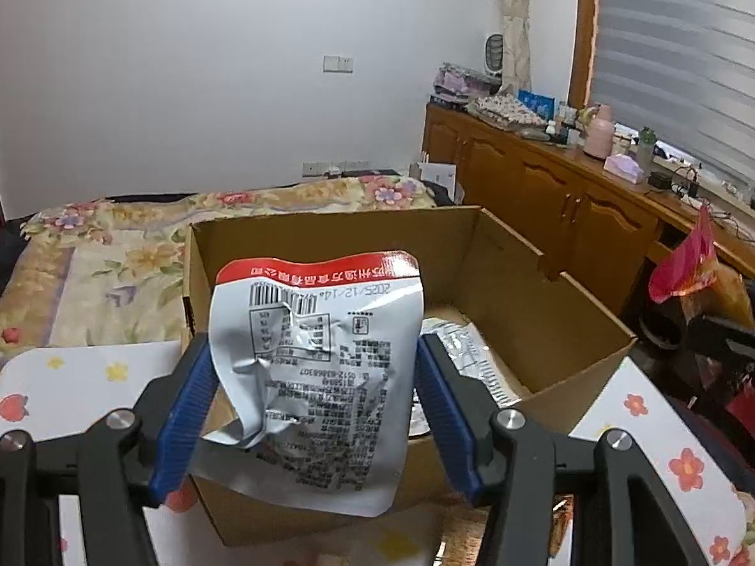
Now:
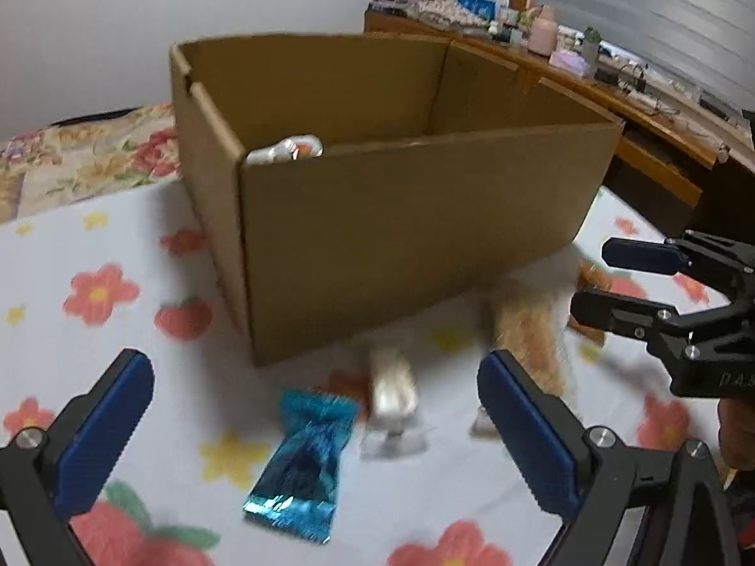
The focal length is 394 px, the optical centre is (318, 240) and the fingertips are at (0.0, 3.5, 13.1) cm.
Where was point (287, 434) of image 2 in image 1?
out of view
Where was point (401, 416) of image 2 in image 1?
out of view
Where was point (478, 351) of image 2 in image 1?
[422, 558]
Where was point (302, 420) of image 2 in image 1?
out of view
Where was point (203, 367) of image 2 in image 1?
[184, 535]
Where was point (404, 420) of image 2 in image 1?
out of view
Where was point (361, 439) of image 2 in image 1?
out of view
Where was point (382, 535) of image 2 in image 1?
out of view
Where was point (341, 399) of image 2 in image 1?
out of view
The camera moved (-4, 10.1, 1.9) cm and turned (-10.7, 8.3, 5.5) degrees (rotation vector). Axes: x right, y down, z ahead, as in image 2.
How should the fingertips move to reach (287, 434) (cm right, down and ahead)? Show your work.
Match in image 1: out of view, so can't triangulate
Estimated depth ≈ 16.3 cm
Right of the camera ≈ -1.4 cm
Down from the camera ≈ 8.8 cm
From the fingertips = (right, down, depth) − fingertips = (-1.4, 8.8, 16.3) − (0.0, 3.5, 13.1) = (-1.4, 5.3, 3.2) cm
If I closed now, would that point be between the fingertips? no
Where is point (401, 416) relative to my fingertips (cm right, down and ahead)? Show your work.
Match in image 1: out of view, so can't triangulate
Estimated depth ≈ 17.1 cm
Right of the camera ≈ 3.9 cm
Down from the camera ≈ 8.4 cm
From the fingertips = (right, down, depth) − fingertips = (3.9, 8.4, 17.1) − (0.0, 3.5, 13.1) = (3.9, 4.9, 4.0) cm
If I closed now, would that point be between the fingertips? no
